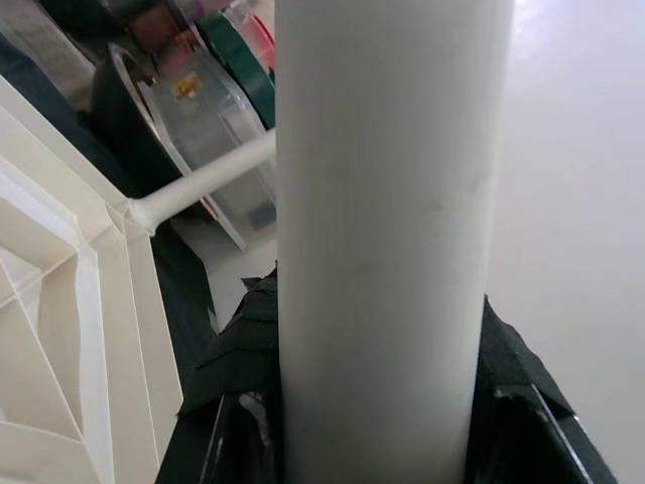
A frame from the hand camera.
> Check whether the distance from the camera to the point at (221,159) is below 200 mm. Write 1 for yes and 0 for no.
0
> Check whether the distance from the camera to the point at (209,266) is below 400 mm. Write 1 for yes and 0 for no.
0
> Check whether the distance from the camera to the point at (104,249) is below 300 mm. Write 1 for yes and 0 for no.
0
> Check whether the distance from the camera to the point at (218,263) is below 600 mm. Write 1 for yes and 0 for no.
0
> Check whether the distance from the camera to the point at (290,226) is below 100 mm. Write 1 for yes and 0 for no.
1
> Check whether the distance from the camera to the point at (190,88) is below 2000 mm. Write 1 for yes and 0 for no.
1
